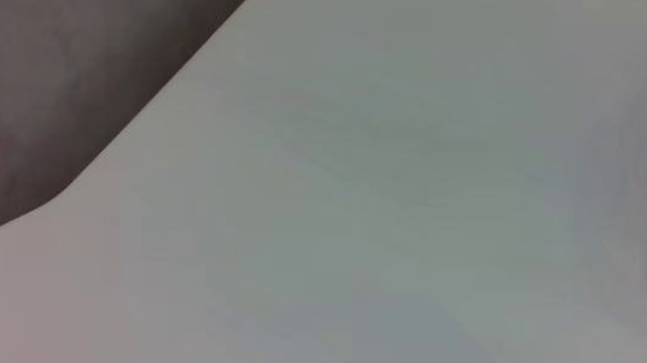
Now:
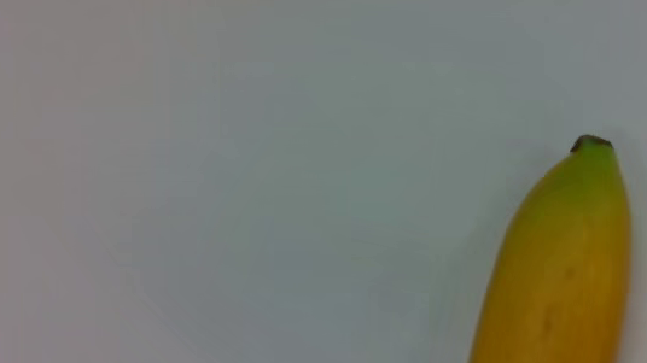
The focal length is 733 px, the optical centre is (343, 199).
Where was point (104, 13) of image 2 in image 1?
[113, 263]
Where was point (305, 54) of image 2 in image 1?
[278, 315]
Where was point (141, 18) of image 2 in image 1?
[145, 271]
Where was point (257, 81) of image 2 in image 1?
[237, 332]
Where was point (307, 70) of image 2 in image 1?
[278, 328]
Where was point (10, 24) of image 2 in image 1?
[27, 262]
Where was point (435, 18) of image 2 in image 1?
[381, 299]
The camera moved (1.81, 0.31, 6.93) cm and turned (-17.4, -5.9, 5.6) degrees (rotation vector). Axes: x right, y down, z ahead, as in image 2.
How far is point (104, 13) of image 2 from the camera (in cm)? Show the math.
Match in image 1: (113, 263)
Lens distortion: small
With the camera's turn undone = (113, 263) rotated by (17.4, 5.9, -5.6) degrees = (187, 58)
Shift in x = 187 - 104 = 83 px
Pixels from centre = 187 - 343 = -156 px
Depth = (focal length * move right - pixels from centre * move ahead) / shift = (733 * 1.81 - (-156) * 6.93) / 83 = (1326.73 - (-1081.08)) / 83 = 2407.81 / 83 = 29.0 cm
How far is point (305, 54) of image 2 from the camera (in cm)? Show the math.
Match in image 1: (278, 315)
Lens distortion: small
With the camera's turn undone = (278, 315) rotated by (17.4, 5.9, -5.6) degrees = (355, 93)
Shift in x = 355 - 305 = 50 px
Pixels from centre = 355 - 343 = 12 px
Depth = (focal length * move right - pixels from centre * move ahead) / shift = (733 * 1.81 - 12 * 6.93) / 50 = (1326.73 - 83.16) / 50 = 1243.57 / 50 = 24.9 cm
